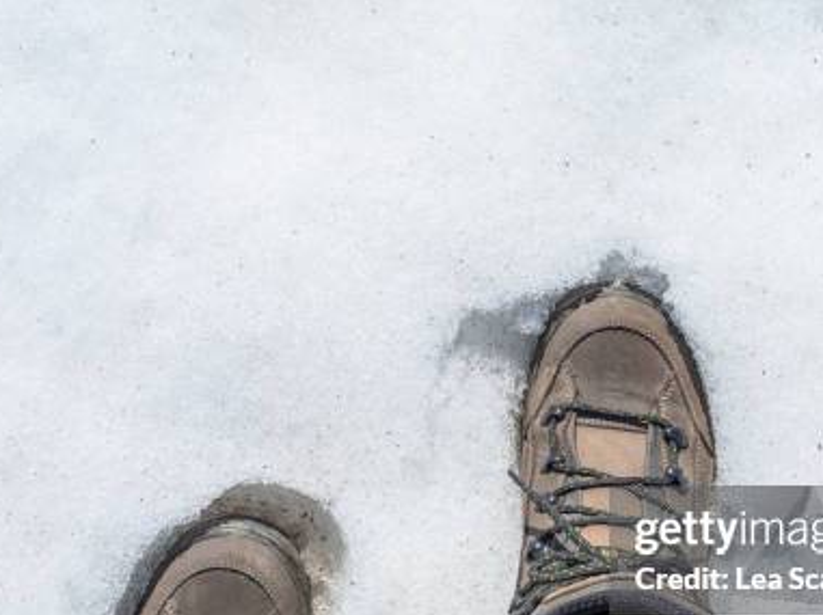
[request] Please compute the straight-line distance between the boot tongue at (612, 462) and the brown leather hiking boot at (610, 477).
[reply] Approximately 1.0 cm
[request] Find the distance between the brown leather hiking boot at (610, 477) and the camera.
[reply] Approximately 92.7 cm
